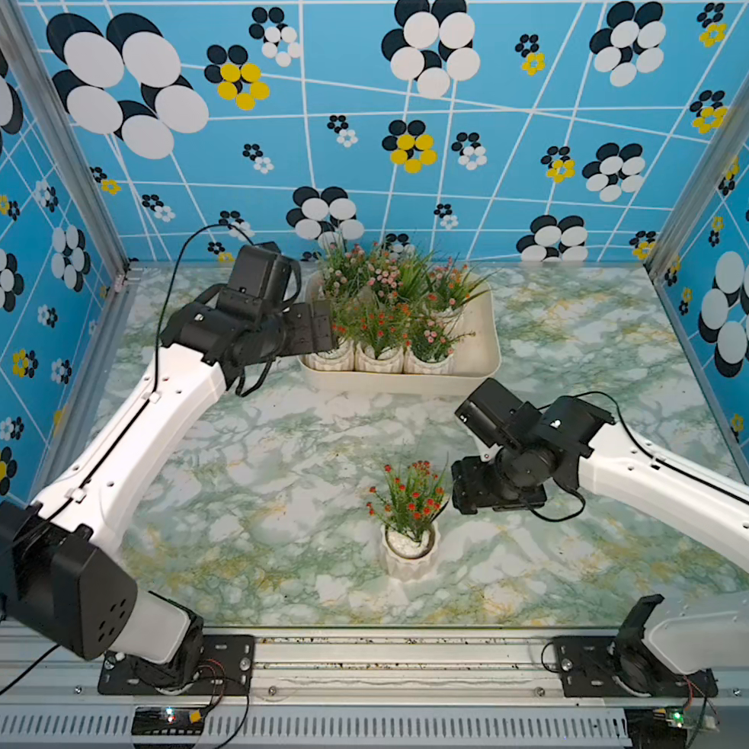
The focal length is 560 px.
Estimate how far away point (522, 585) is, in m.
0.82
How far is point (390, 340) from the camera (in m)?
0.94
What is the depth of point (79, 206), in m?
1.10
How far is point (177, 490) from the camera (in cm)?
91.5
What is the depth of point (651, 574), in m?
0.83
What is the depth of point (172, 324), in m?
0.56
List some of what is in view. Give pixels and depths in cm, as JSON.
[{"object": "back left potted gypsophila", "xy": [347, 273], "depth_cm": 102.8}, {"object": "middle centre potted gypsophila", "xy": [431, 334], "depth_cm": 93.2}, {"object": "front centre potted gypsophila", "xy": [408, 505], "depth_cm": 73.8}, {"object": "front right pink potted gypsophila", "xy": [401, 280], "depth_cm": 99.8}]
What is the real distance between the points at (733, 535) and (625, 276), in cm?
84.4
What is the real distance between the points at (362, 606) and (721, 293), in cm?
86.1
